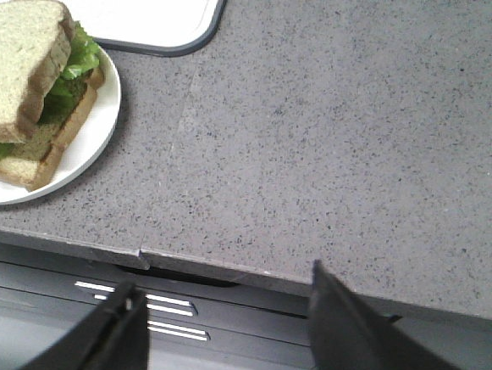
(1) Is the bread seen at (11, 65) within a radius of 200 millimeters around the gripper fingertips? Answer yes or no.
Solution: no
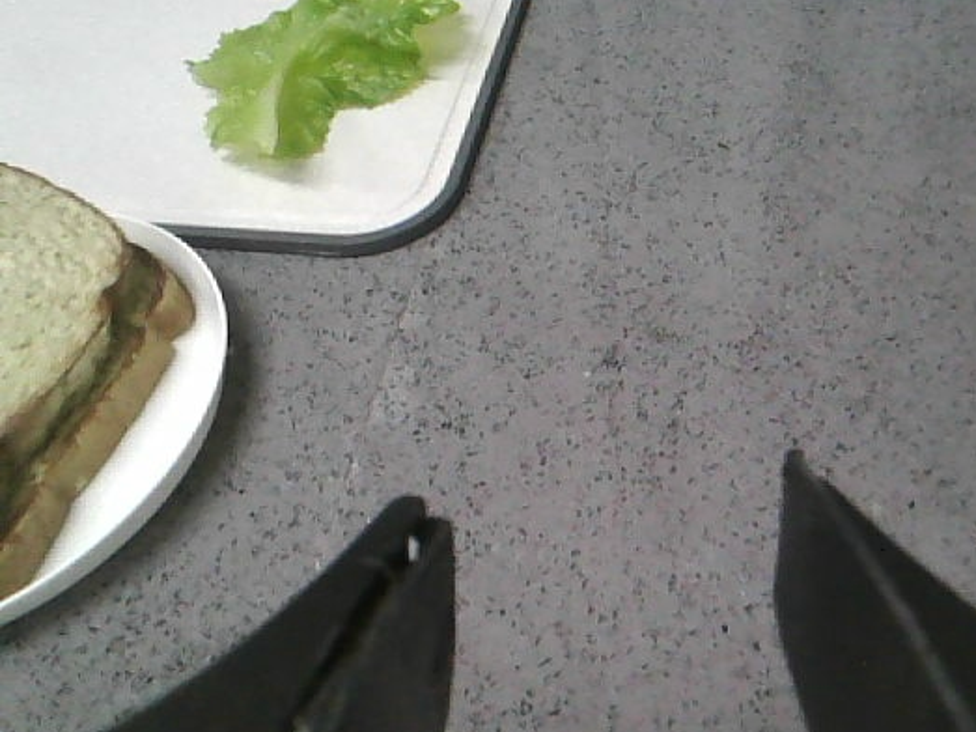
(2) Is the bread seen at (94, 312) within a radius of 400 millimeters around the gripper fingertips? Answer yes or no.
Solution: yes
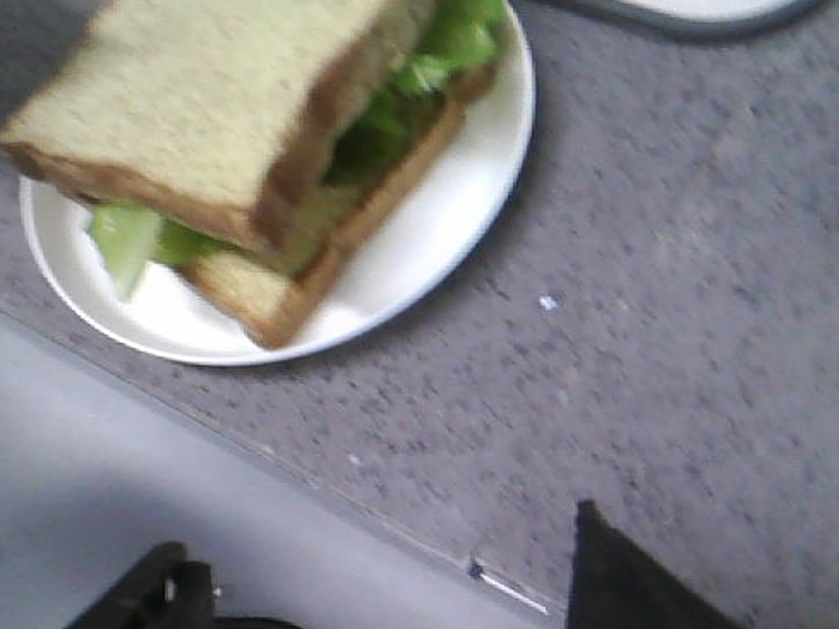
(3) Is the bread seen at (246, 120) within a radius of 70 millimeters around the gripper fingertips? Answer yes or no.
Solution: no
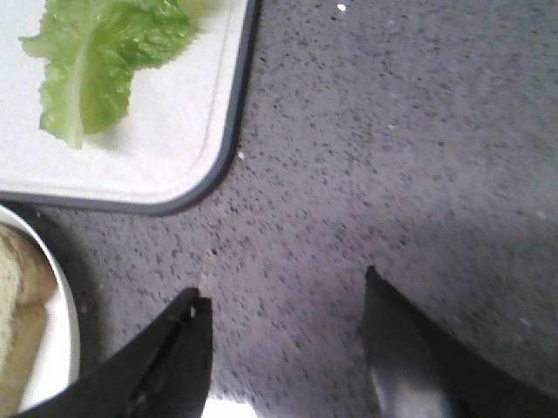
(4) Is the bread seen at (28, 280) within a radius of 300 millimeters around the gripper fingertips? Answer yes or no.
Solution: yes
